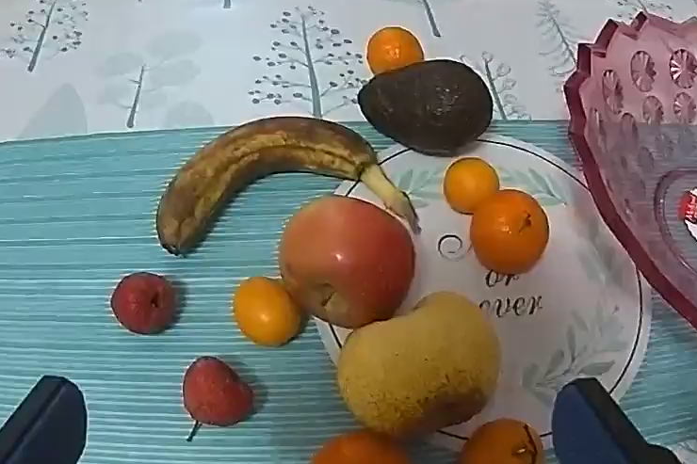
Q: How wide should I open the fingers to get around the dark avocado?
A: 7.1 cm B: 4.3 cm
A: A
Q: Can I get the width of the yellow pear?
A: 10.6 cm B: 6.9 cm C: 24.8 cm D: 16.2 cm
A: B
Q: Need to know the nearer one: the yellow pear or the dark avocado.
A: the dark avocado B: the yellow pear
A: B
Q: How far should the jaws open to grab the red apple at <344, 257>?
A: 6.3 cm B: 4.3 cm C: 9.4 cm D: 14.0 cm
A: A
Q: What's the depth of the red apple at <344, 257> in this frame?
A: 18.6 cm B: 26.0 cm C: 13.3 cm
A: B
